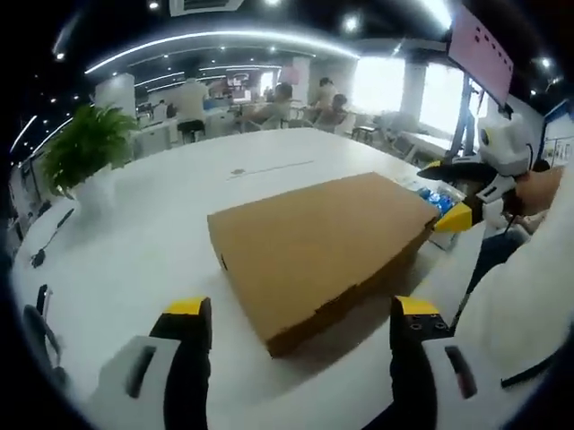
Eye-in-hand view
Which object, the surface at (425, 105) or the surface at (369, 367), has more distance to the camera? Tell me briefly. The surface at (425, 105) is further.
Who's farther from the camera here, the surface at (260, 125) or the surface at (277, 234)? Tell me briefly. Looks like the surface at (260, 125).
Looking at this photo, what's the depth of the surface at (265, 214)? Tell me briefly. Its depth is about 0.7 ft.
